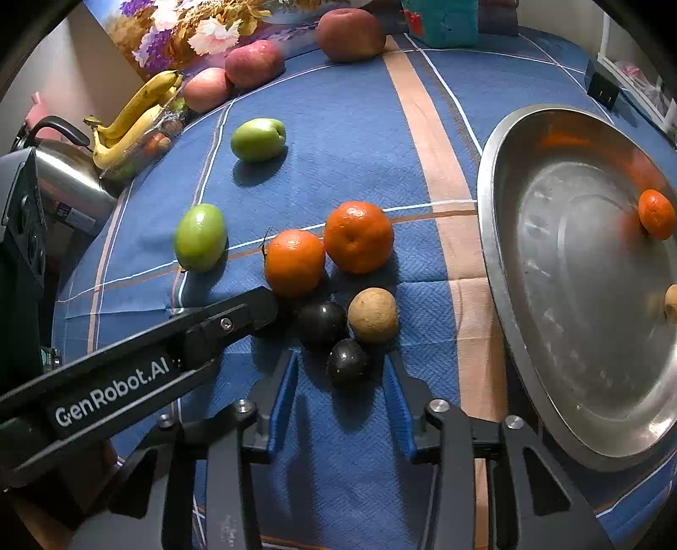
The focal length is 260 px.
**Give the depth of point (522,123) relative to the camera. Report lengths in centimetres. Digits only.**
10.1

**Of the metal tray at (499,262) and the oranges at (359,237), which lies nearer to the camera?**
metal tray

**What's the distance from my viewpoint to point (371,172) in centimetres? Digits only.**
15.3

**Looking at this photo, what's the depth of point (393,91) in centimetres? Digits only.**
16.9

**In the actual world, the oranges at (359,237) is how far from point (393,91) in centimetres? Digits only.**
15.9

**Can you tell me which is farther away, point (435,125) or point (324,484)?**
point (435,125)

